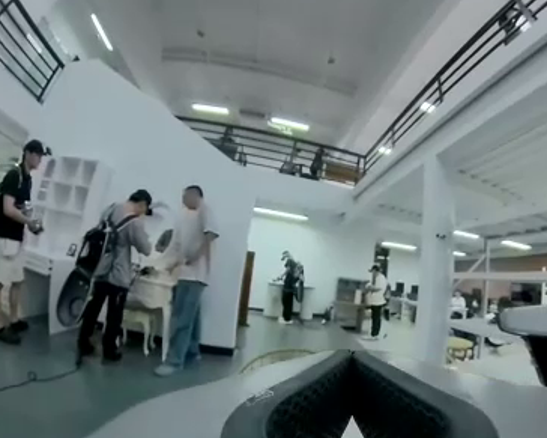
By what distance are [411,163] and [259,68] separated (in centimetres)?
521.7

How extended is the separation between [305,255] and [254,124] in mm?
4778

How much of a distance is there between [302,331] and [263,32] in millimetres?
6397

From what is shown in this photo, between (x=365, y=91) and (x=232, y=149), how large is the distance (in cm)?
366.3

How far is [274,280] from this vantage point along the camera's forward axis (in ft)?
15.81

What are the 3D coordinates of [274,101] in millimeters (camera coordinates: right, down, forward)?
(-116, -3643, 6913)

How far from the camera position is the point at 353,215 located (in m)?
4.56

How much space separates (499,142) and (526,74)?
1.05 metres

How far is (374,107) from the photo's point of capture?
4707 mm

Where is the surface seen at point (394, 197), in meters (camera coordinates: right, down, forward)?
(1.989, -0.388, 3.433)

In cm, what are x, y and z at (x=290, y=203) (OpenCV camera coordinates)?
(36.1, -32.6, 495.0)

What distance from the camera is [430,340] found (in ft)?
4.85

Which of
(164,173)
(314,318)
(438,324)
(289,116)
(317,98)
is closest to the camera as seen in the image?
(438,324)

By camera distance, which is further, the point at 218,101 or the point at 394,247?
the point at 218,101

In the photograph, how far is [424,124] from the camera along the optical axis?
2044mm

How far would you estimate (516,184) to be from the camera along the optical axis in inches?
81.81

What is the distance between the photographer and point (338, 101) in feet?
20.34

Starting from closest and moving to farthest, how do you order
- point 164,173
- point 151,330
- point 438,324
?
point 438,324 → point 151,330 → point 164,173

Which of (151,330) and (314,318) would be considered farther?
(314,318)

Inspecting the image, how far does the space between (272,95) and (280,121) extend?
87.7 cm

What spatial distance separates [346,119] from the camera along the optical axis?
6806mm

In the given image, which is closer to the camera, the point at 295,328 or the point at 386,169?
the point at 386,169

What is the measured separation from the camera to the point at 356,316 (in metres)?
4.70
